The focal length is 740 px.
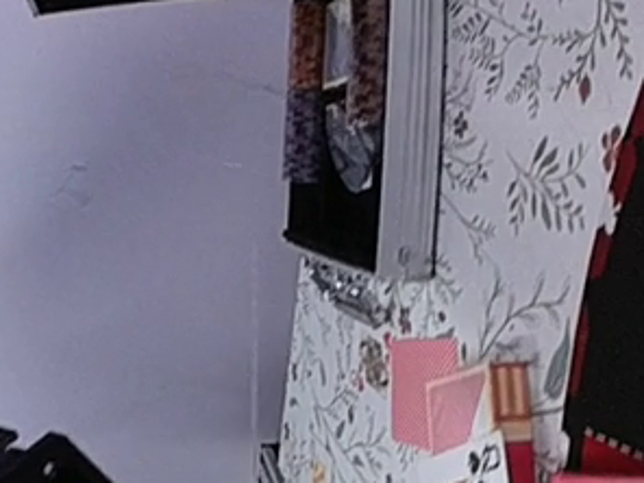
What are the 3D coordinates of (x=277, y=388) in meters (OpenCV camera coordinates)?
(-0.047, 0.156, 0.776)

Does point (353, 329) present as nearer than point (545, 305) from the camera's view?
No

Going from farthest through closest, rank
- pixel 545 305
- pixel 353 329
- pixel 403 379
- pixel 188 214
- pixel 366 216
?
pixel 188 214
pixel 353 329
pixel 366 216
pixel 403 379
pixel 545 305

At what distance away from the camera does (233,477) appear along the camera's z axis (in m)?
0.789

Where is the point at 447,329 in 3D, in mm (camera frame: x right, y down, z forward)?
(67, 46, 392)

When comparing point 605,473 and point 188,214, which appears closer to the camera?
point 605,473

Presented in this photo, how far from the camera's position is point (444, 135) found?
1.314 ft

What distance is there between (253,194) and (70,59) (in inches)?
8.41

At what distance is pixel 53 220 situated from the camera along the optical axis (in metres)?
0.657

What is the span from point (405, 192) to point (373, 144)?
0.033 m

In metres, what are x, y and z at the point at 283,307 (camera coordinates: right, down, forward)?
(-0.039, 0.067, 0.752)

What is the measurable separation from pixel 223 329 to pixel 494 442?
47.3 cm

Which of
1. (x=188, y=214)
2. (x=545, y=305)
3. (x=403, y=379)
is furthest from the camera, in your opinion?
(x=188, y=214)

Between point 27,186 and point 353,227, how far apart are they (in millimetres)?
325

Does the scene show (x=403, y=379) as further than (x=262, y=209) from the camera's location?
No

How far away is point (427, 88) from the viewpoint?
1.303 feet

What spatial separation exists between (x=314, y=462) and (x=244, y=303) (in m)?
0.197

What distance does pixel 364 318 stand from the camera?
48.9cm

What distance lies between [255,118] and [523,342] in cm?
42.9

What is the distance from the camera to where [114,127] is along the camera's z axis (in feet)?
2.135

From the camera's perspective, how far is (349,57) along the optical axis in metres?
0.477

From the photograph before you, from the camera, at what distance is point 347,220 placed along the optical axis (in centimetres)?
50.9

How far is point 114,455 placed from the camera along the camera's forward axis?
73.9 cm
